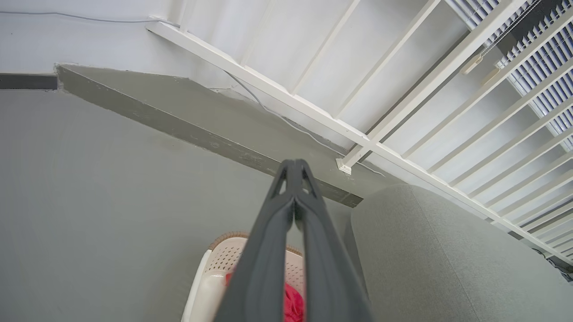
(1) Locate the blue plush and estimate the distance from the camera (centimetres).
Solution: Not visible.
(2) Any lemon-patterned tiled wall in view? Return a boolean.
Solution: False
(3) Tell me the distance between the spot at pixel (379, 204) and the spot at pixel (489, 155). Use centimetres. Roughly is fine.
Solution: 77
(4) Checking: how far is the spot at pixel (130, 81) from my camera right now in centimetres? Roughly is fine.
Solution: 64
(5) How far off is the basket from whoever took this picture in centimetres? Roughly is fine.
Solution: 46
